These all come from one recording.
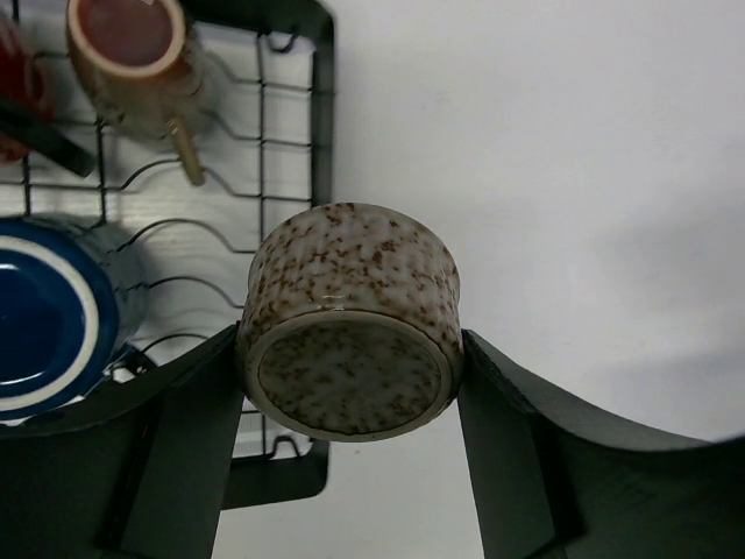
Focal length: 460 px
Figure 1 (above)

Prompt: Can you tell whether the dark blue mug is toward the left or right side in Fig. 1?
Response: left

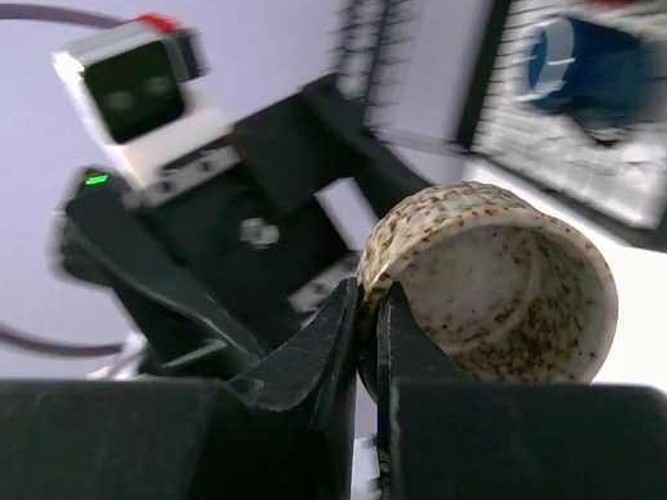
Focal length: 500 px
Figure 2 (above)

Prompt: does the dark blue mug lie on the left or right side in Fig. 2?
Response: right

